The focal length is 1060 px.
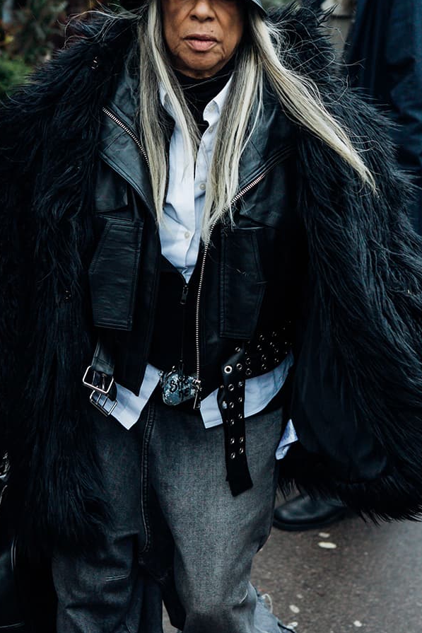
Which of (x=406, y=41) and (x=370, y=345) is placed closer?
(x=370, y=345)

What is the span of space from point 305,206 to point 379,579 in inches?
74.1

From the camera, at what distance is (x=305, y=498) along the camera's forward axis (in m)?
4.01

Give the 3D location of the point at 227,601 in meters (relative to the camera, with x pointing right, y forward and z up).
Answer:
(0.03, 2.24, -0.60)

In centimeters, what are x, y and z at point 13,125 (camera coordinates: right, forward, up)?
(-43, 227, 41)

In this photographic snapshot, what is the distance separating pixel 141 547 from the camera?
232cm

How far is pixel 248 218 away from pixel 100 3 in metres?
0.71

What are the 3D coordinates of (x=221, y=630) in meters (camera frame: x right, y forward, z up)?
(0.02, 2.27, -0.67)

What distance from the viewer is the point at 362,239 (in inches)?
86.2

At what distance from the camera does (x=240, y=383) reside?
223cm

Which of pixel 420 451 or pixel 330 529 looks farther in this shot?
pixel 330 529

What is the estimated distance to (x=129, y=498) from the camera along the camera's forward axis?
7.53ft

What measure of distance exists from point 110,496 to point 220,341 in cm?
41

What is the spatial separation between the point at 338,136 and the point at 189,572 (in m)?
0.96

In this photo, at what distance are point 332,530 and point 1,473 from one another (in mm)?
1896

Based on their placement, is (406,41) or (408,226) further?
(406,41)

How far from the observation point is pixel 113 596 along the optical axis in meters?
2.28

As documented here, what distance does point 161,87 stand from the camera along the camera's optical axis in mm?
2214

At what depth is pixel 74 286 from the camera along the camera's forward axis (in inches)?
85.5

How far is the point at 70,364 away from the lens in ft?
7.22

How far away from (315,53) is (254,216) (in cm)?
40
